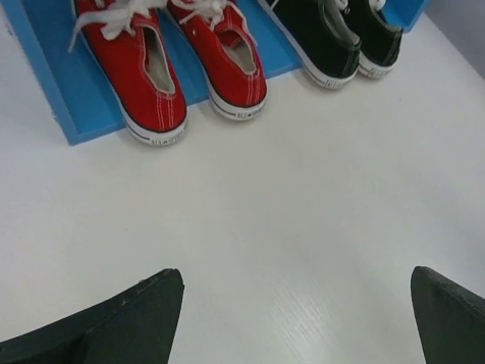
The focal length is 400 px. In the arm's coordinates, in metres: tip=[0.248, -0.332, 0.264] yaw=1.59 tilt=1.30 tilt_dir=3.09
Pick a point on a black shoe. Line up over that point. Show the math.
Black shoe: at (304, 11)
Spot straight below the gripper: (233, 353)
Error right in the image ≈ 0.054 m
Error up in the image ≈ 0.391 m
Image right, in the arm's axes = (cos(yaw), sin(yaw)) = (cos(1.59), sin(1.59)) = (-0.019, 1.000)
Image up, in the arm's axes = (-sin(yaw), cos(yaw)) = (-1.000, -0.019)
Move = error right × image right + error up × image up = 0.054 × (-0.019, 1.000) + 0.391 × (-1.000, -0.019) = (-0.392, 0.047) m
New position = tip + move = (0.248, -0.332) + (-0.392, 0.047) = (-0.144, -0.285) m
Distance to move = √((-0.392)² + 0.047²) = 0.395 m
Already lined up (within 0.02 m)? 0.395 ≥ 0.02, so no
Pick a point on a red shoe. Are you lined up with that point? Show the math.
Red shoe: at (202, 7)
Spot straight below the gripper: (233, 353)
Error right in the image ≈ -0.065 m
Error up in the image ≈ 0.355 m
Image right, in the arm's axes = (cos(yaw), sin(yaw)) = (cos(1.59), sin(1.59)) = (-0.019, 1.000)
Image up, in the arm's axes = (-sin(yaw), cos(yaw)) = (-1.000, -0.019)
Move = error right × image right + error up × image up = -0.065 × (-0.019, 1.000) + 0.355 × (-1.000, -0.019) = (-0.354, -0.072) m
New position = tip + move = (0.248, -0.332) + (-0.354, -0.072) = (-0.106, -0.404) m
Distance to move = √((-0.354)² + (-0.072)²) = 0.361 m
Lined up (within 0.02 m)? 0.361 ≥ 0.02, so no
